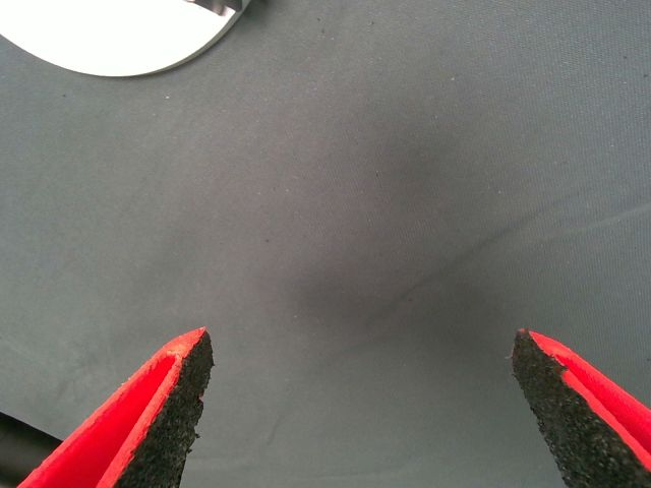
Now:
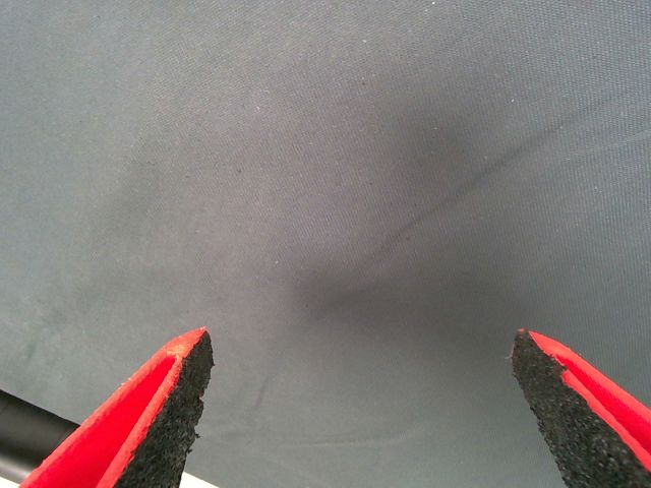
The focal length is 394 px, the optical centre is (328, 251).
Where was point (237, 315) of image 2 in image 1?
[257, 361]
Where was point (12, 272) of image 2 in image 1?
[54, 320]
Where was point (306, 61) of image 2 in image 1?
[330, 156]
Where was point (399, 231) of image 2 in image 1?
[403, 293]
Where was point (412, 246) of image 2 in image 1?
[414, 305]
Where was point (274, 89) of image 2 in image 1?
[301, 177]
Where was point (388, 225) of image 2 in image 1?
[393, 288]
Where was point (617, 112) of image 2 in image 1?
[583, 203]
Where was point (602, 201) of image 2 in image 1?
[573, 272]
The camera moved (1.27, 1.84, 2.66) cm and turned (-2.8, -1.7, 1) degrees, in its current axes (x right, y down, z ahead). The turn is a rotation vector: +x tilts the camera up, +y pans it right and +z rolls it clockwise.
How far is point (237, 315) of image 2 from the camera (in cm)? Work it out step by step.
In image 1: (257, 361)
Lens distortion: small
Corrected for the turn = (257, 361) rotated by (2.8, 1.7, -1) degrees = (272, 341)
Shift in x = 272 − 237 = 35 px
Pixels from centre = 272 − 328 = -56 px
Depth = (focal length × move right − pixels from centre × move ahead) / shift = (394 × 1.27 − (-56) × 2.66) / 35 = (500.38 − (-148.96)) / 35 = 649.34 / 35 = 18.6 cm
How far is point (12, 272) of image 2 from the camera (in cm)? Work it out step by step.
In image 1: (54, 320)
Lens distortion: small
Corrected for the turn = (54, 320) rotated by (2.8, 1.7, -1) degrees = (74, 304)
Shift in x = 74 − 12 = 62 px
Pixels from centre = 74 − 328 = -254 px
Depth = (focal length × move right − pixels from centre × move ahead) / shift = (394 × 1.27 − (-254) × 2.66) / 62 = (500.38 − (-675.64)) / 62 = 1176.02 / 62 = 19.0 cm
